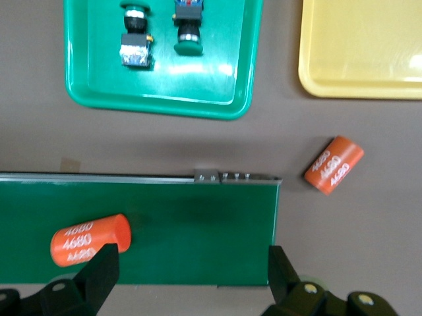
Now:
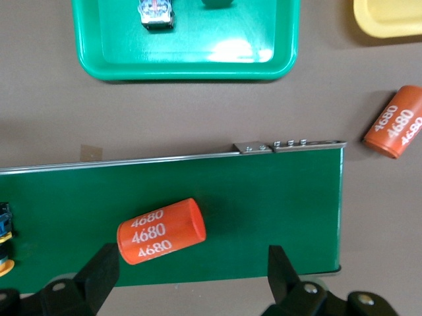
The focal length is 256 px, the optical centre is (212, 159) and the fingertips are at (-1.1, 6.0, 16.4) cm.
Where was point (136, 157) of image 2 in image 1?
[108, 172]
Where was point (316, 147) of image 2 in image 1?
[256, 183]
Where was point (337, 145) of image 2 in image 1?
[274, 182]
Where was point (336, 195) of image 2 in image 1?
[271, 222]
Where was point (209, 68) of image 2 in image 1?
[177, 105]
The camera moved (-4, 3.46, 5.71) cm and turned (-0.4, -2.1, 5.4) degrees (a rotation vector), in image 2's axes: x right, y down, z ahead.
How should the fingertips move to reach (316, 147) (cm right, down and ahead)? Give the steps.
Match in image 1: (256, 183)
Lens distortion: small
Without the rotation = (256, 183) rotated by (0.4, 2.1, -5.4) degrees = (268, 177)
Disparity in x = 268 - 316 = -48 px
Pixels from centre = 268 - 212 = 56 px
Depth = (focal length * move right - pixels from centre * move ahead) / disparity = (256 * (-4) - 56 * 5.71) / (-48) = (-1024 - 319.76) / (-48) = -1343.76 / (-48) = 28.0 cm
Right of the camera = (x - centre x) * depth / focal length = (316 - 212) * 28.0 / 256 = 11.4 cm
Down from the camera = (y - centre y) * depth / focal length = (147 - 159) * 28.0 / 256 = -1.3 cm
Offset = (right, down, depth) - fingertips = (11.4, -1.3, 28.0) - (-1.1, 6.0, 16.4) = (12.5, -7.3, 11.6) cm
Is that point where the fingertips would close? no
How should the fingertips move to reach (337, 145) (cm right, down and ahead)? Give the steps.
Match in image 1: (274, 182)
Lens distortion: small
Without the rotation = (274, 182) rotated by (0.4, 2.1, -5.4) degrees = (286, 174)
Disparity in x = 286 - 337 = -51 px
Pixels from centre = 286 - 212 = 74 px
Depth = (focal length * move right - pixels from centre * move ahead) / disparity = (256 * (-4) - 74 * 5.71) / (-51) = (-1024 - 422.54) / (-51) = -1446.54 / (-51) = 28.4 cm
Right of the camera = (x - centre x) * depth / focal length = (337 - 212) * 28.4 / 256 = 13.9 cm
Down from the camera = (y - centre y) * depth / focal length = (145 - 159) * 28.4 / 256 = -1.6 cm
Offset = (right, down, depth) - fingertips = (13.9, -1.6, 28.4) - (-1.1, 6.0, 16.4) = (15.0, -7.6, 12.0) cm
Is that point where the fingertips would close? no
